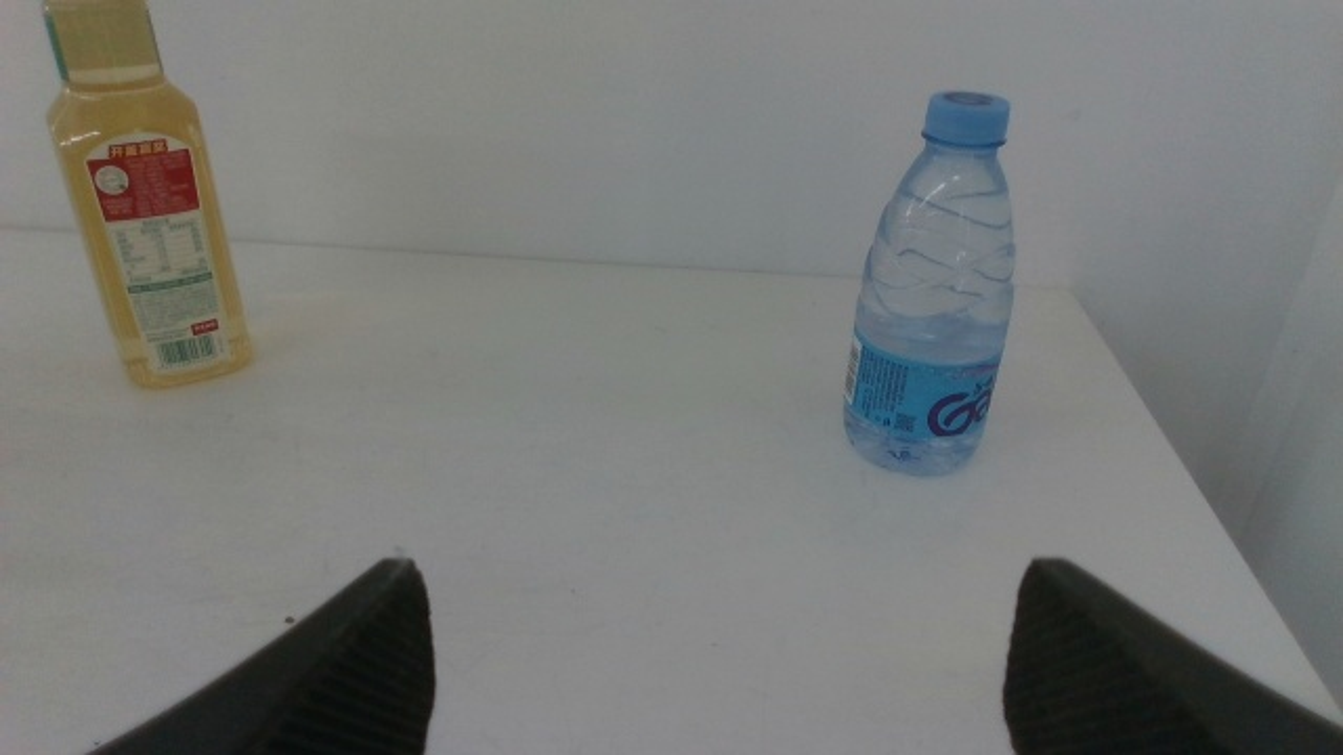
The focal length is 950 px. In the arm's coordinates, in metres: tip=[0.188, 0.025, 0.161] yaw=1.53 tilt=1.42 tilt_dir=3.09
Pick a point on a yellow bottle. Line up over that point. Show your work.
Yellow bottle: at (145, 221)
Spot straight below the gripper: below the image
Error right in the image ≈ -0.243 m
Error up in the image ≈ 0.323 m
Image right, in the arm's axes = (cos(yaw), sin(yaw)) = (cos(1.53), sin(1.53)) = (0.041, 0.999)
Image up, in the arm's axes = (-sin(yaw), cos(yaw)) = (-0.999, 0.041)
Move = error right × image right + error up × image up = -0.243 × (0.041, 0.999) + 0.323 × (-0.999, 0.041) = (-0.333, -0.230) m
New position = tip + move = (0.188, 0.025) + (-0.333, -0.230) = (-0.145, -0.205) m
Distance to move = √((-0.333)² + (-0.230)²) = 0.405 m
Lined up to begin with (within 0.02 m)? 0.405 ≥ 0.02, so no
